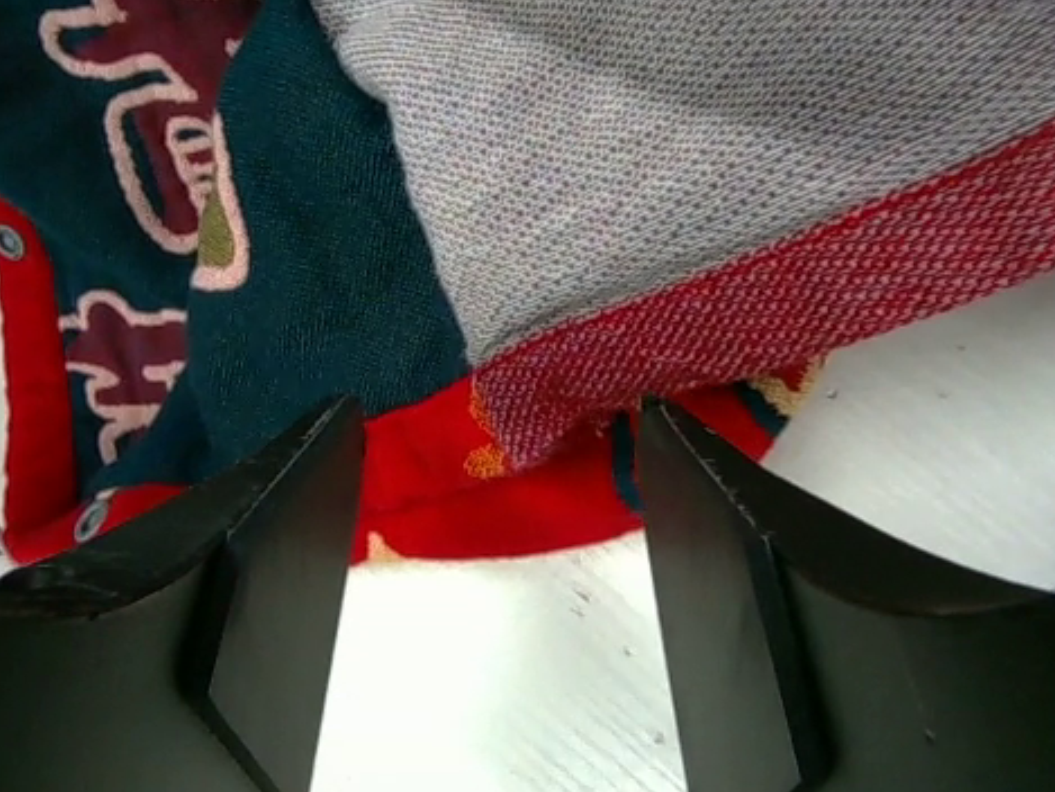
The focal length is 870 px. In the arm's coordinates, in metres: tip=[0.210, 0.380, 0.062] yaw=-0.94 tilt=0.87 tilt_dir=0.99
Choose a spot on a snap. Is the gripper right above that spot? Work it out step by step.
Snap: at (5, 239)
Going straight down, the gripper lands at: (528, 408)
Error right in the picture ≈ -0.160 m
Error up in the picture ≈ 0.033 m
Picture right, in the arm's axes = (cos(yaw), sin(yaw)) = (cos(-0.94), sin(-0.94)) = (0.590, -0.808)
Picture up, in the arm's axes = (-sin(yaw), cos(yaw)) = (0.808, 0.590)
Move = error right * picture right + error up * picture up = -0.160 * (0.590, -0.808) + 0.033 * (0.808, 0.590) = (-0.068, 0.149) m
New position = tip + move = (0.210, 0.380) + (-0.068, 0.149) = (0.142, 0.529) m
Length of the move = sqrt((-0.068)^2 + 0.149^2) = 0.164 m
Lined up (within 0.02 m)? 0.164 >= 0.02, so no
